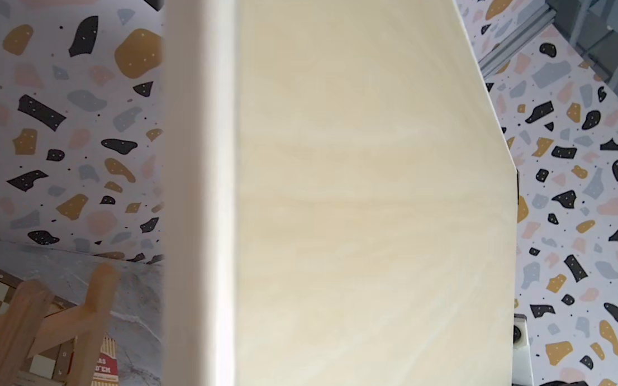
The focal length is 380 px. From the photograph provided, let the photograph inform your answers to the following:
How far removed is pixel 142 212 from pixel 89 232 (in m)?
0.09

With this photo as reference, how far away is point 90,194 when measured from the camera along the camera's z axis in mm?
568

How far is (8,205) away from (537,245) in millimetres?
942

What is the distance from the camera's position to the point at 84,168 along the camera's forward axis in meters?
0.53

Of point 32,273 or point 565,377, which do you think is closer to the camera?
point 32,273

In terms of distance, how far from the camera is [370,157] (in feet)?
0.26

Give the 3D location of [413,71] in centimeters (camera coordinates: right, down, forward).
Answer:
(2.6, -2.8, 10.5)

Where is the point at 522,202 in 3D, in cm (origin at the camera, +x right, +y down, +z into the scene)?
(44.5, 2.7, 83.1)

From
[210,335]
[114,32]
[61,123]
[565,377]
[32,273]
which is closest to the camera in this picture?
[210,335]

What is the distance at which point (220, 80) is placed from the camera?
5.0cm

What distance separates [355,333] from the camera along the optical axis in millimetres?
76

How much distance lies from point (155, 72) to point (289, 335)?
0.50m

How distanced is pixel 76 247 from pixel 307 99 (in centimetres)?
70.2

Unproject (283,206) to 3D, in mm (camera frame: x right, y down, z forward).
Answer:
(-4, 2, 57)

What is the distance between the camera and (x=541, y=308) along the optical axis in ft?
2.54

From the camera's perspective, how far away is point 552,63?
0.86 metres

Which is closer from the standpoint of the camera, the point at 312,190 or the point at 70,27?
the point at 312,190

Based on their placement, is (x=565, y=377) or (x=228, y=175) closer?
(x=228, y=175)

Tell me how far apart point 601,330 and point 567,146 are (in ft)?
1.14

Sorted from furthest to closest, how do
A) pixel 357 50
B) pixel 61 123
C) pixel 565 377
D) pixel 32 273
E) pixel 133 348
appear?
pixel 565 377
pixel 133 348
pixel 32 273
pixel 61 123
pixel 357 50

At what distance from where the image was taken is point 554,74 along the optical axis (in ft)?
2.80

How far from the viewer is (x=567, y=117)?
0.83m
